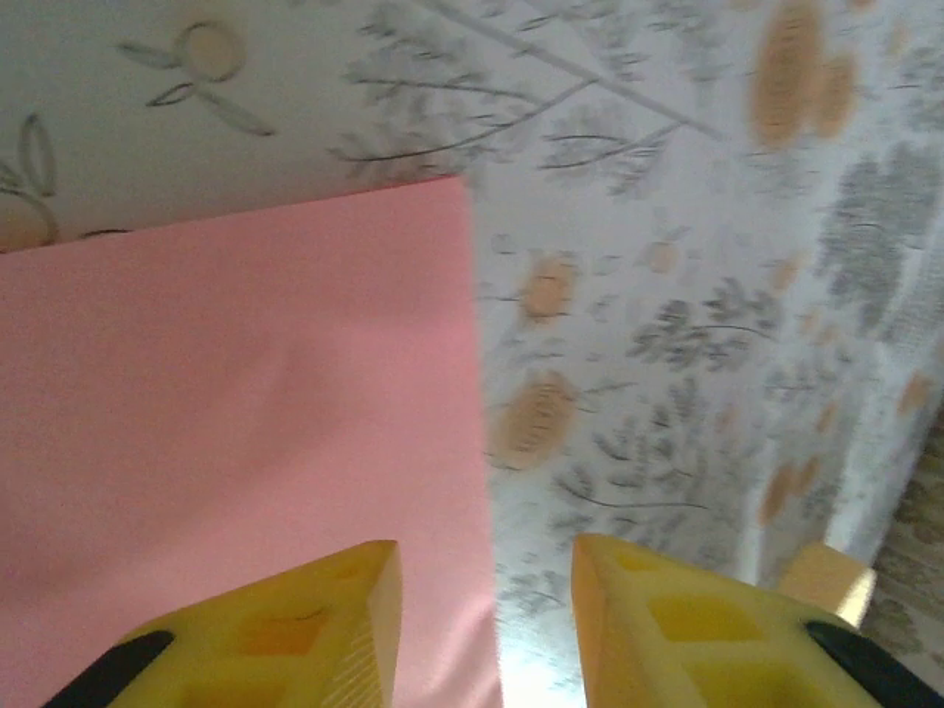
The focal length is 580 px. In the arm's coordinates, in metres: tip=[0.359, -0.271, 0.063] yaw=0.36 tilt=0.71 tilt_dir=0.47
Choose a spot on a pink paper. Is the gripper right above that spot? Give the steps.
Pink paper: pixel (241, 394)
Where the gripper would land: (357, 461)
Gap right in the image: about -0.022 m
Gap up in the image: about 0.024 m
Image right, in the arm's axes = (cos(yaw), sin(yaw)) = (cos(0.36), sin(0.36)) = (0.936, 0.352)
Image up, in the arm's axes = (-sin(yaw), cos(yaw)) = (-0.352, 0.936)
Move = gap right * image right + gap up * image up = -0.022 * (0.936, 0.352) + 0.024 * (-0.352, 0.936) = (-0.029, 0.015) m
Goal = tip + move = (0.359, -0.271) + (-0.029, 0.015) = (0.330, -0.256) m
Length of the move = sqrt((-0.029)^2 + 0.015^2) = 0.033 m
Lined up (within 0.02 m)? 0.033 >= 0.02, so no
